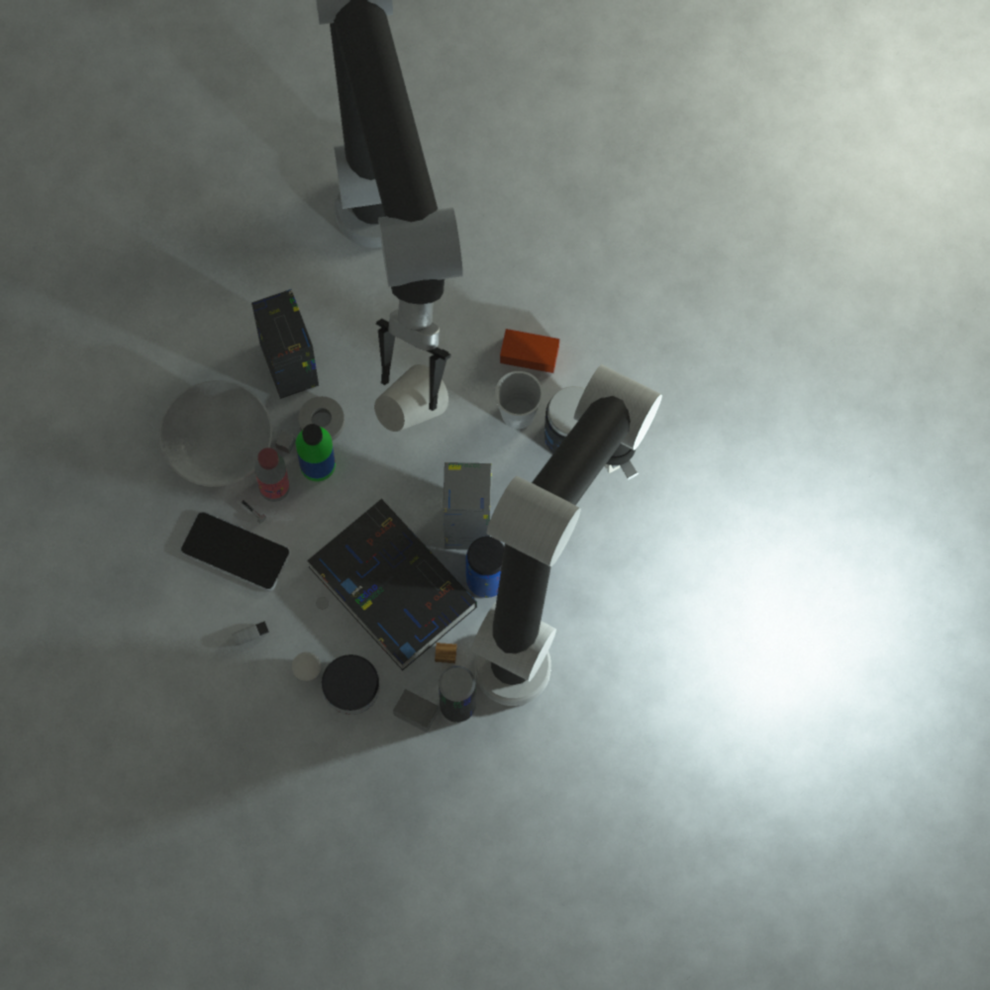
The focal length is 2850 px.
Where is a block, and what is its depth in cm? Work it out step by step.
Position in the image: (416, 710)
Edge pixels: (398, 701), (434, 720)
Size in the image = sqrt((434 - 398)^2 + (720 - 701)^2) = 41 px
Physical size: about 6.0 cm
Distance from the camera = focal length * physical size / size in the image = 2850 * 6.0 / 41 = 417.1 cm
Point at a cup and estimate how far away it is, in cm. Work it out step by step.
Position in the image: (519, 398)
Edge pixels: (518, 371), (518, 428)
Size in the image = 428 - 371 = 57 px
Physical size: about 8.5 cm
Distance from the camera = focal length * physical size / size in the image = 2850 * 8.5 / 57 = 425.0 cm
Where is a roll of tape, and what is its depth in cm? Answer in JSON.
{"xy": [327, 408], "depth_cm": 433.0}
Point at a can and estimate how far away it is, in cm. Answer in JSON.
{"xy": [457, 693], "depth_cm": 407.1}
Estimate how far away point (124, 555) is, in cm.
427.5
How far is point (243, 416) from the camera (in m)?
4.33
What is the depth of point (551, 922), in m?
4.10
